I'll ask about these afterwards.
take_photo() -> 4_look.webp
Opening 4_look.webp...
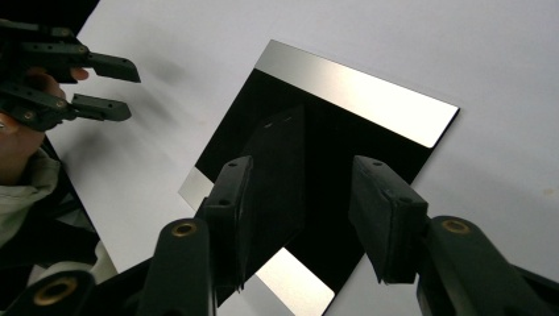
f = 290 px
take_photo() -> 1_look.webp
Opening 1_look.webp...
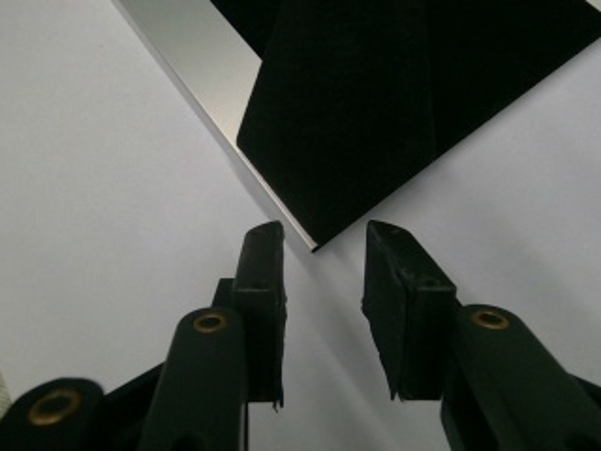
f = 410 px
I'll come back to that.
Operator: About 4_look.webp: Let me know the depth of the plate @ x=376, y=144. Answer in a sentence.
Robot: The plate @ x=376, y=144 has a depth from the camera of 0.183 meters.
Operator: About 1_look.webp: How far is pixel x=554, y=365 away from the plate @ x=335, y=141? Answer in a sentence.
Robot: Measured point to point, pixel x=554, y=365 and the plate @ x=335, y=141 are 0.103 meters apart.
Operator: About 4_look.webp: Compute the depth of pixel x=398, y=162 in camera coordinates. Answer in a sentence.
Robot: From where the picture was taken, pixel x=398, y=162 is about 0.174 meters away.
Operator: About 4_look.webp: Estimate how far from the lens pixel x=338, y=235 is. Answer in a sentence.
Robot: In camera coordinates, pixel x=338, y=235 has a depth of 0.181 meters.
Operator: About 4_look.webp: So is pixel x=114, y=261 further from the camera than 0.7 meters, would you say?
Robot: No.
